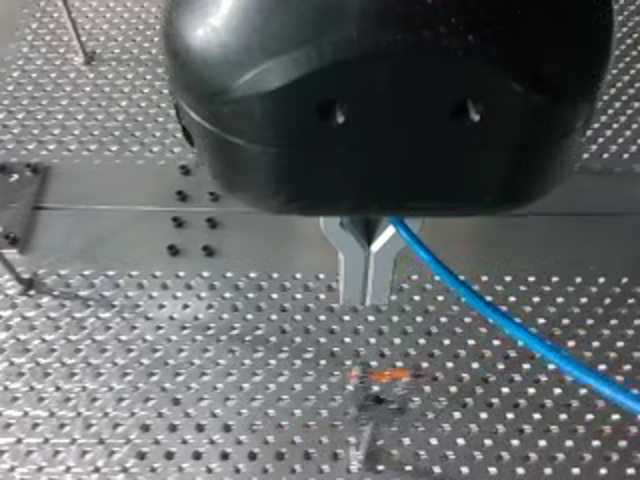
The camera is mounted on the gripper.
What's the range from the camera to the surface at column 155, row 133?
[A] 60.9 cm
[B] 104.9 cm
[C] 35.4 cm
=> A
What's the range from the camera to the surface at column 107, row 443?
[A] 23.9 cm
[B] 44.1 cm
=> B
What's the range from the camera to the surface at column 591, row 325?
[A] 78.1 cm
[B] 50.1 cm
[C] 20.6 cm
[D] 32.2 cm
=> B
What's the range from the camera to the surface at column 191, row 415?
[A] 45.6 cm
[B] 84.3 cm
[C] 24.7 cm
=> A
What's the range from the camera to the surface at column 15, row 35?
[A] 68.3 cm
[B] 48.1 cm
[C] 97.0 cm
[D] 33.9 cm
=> A
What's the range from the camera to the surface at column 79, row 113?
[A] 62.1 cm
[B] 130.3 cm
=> A
